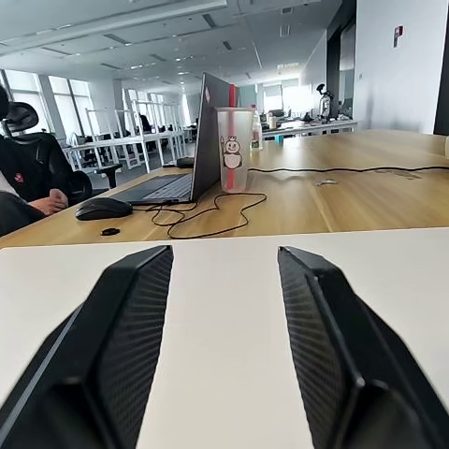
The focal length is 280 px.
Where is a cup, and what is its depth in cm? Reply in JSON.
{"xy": [233, 149], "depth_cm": 56.8}
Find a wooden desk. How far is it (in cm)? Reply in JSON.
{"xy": [381, 195], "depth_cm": 48.0}
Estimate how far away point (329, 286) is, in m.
0.067
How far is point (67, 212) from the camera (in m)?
0.671
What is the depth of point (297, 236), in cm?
36.4
